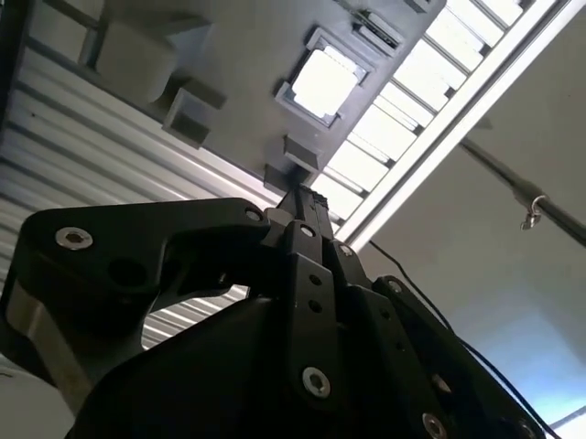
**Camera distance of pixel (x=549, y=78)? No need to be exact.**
Depth: 1.10 m.

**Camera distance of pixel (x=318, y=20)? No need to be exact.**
Depth: 0.28 m.

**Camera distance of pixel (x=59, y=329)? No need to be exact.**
Depth: 0.06 m.

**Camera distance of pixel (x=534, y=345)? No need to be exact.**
Depth: 1.78 m.

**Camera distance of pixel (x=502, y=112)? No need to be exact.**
Depth: 1.16 m.

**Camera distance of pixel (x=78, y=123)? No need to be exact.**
Depth: 0.32 m.

